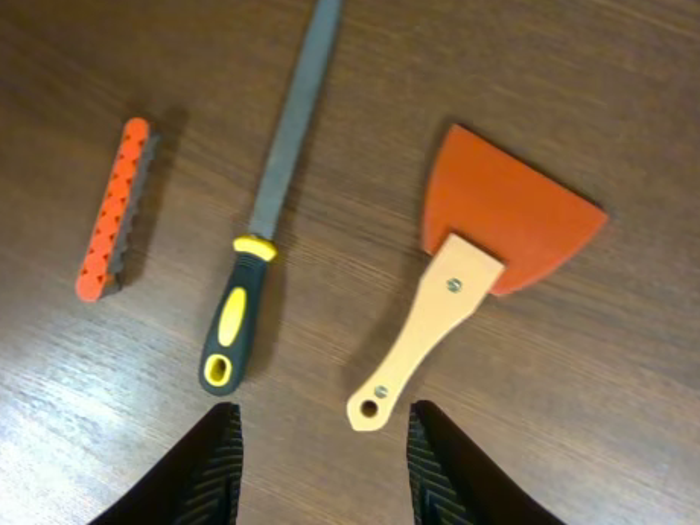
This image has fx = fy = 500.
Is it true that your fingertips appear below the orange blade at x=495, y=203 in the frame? yes
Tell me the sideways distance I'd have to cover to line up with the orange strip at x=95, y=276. left: 150 millimetres
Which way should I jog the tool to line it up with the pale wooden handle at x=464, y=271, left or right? right
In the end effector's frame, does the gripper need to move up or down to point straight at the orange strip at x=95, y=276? down
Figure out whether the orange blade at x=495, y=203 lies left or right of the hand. right
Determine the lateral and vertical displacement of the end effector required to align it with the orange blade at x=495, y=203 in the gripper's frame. right: 94 millimetres, then down: 25 millimetres
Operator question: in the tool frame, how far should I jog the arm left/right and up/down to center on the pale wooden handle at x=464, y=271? right: 76 millimetres, then down: 58 millimetres
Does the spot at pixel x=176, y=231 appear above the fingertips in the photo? yes
